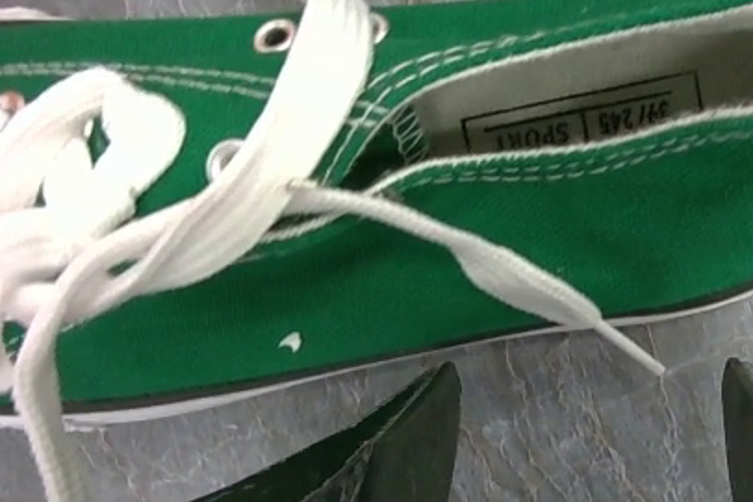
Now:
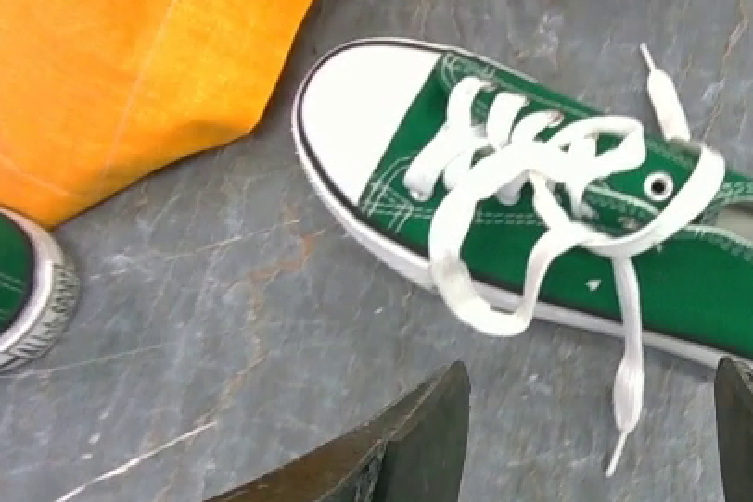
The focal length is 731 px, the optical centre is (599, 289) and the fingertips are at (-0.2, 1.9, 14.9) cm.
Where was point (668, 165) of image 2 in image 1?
[233, 112]
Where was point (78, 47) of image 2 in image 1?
out of view
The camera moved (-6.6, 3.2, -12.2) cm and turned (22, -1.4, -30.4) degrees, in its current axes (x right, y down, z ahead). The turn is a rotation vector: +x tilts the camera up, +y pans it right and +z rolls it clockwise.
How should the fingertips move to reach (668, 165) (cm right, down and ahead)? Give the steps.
Match in image 1: (233, 112)
Lens distortion: small
Corrected for the turn = (233, 112) rotated by (-22, 1.4, 30.4) degrees = (335, 239)
Disparity in x = 335 - 668 = -333 px
Pixels from centre = 335 - 599 = -264 px
Depth = (focal length × move right - pixels from centre × move ahead) / disparity = (731 × (-6.6) - (-264) × (-12.2)) / (-333) = (-4824.6 - 3220.8) / (-333) = -8045.4 / (-333) = 24.2 cm
Right of the camera = (x - centre x) × depth / focal length = (668 - 599) × 24.2 / 731 = 2.3 cm
Down from the camera = (y - centre y) × depth / focal length = (165 - 289) × 24.2 / 731 = -4.1 cm
Offset = (right, down, depth) - fingertips = (2.3, -4.1, 24.2) - (-0.2, 1.9, 14.9) = (2.5, -6.0, 9.3) cm
Between the fingers? no
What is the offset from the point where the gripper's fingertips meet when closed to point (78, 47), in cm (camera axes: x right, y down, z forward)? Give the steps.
Match in image 1: out of view, so can't triangulate
Depth by eye ≈ 27.7 cm
Right of the camera ≈ -20.0 cm
Down from the camera ≈ -9.4 cm
Offset = (right, down, depth) - fingertips = (-20.0, -9.4, 27.7) - (-0.2, 1.9, 14.9) = (-19.8, -11.3, 12.8) cm
Between the fingers? no
